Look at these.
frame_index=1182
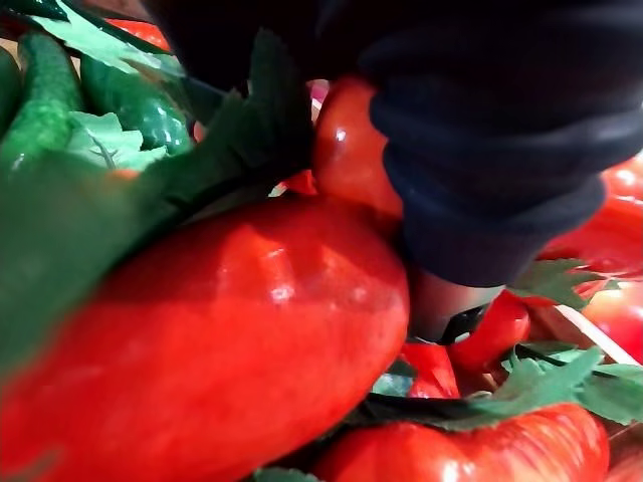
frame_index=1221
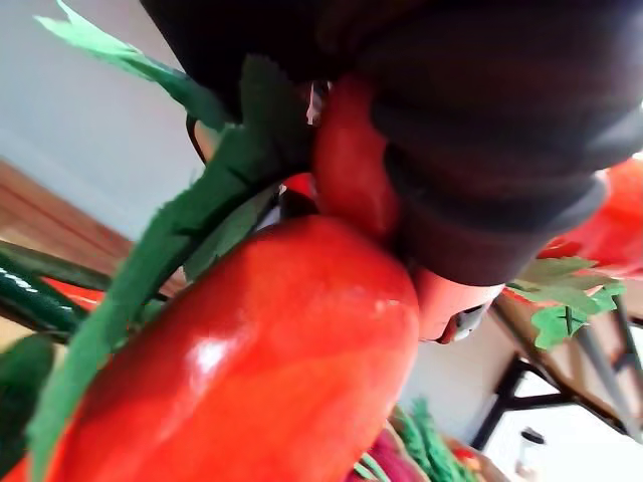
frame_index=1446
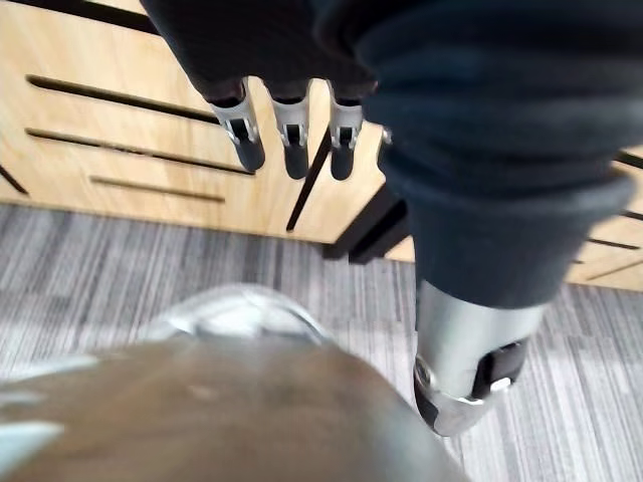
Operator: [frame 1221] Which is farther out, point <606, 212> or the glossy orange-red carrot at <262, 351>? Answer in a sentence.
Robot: Of point <606, 212> and the glossy orange-red carrot at <262, 351>, the one with the larger depth is point <606, 212>.
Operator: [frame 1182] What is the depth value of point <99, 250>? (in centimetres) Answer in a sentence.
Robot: The camera depth at point <99, 250> is 6.1 centimetres.
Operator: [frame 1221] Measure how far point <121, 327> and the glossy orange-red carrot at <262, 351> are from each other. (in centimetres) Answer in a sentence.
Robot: Point <121, 327> and the glossy orange-red carrot at <262, 351> sit about 4.1 centimetres from each other.
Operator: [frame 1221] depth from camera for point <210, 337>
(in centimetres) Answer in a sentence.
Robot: Point <210, 337> lies at roughly 6.6 centimetres from the camera.
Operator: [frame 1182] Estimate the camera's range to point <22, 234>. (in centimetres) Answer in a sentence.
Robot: Along the camera's viewing axis, point <22, 234> is 5.3 centimetres out.
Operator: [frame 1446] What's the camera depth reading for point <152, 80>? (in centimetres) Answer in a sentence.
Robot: From where the picture was taken, point <152, 80> is about 34.5 centimetres away.
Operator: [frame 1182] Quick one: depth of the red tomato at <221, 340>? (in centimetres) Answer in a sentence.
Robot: The red tomato at <221, 340> has a depth from the camera of 5.8 centimetres.
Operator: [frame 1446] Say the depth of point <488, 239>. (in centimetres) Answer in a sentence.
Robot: Measured from the camera, point <488, 239> is 6.8 centimetres away.
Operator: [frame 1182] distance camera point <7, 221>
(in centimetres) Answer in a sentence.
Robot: Point <7, 221> is at a depth of 5.2 centimetres.
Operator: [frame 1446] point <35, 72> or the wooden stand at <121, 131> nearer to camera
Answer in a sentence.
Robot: Checking point <35, 72> against the wooden stand at <121, 131>, the one with less depth is point <35, 72>.
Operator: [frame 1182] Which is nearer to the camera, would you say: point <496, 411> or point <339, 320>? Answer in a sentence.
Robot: Point <496, 411> and point <339, 320> differ in depth, and the closer of them is point <339, 320>.
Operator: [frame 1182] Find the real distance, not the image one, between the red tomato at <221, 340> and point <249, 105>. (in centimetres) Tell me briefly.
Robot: Straight-line distance, the red tomato at <221, 340> to point <249, 105>: 5.5 centimetres.
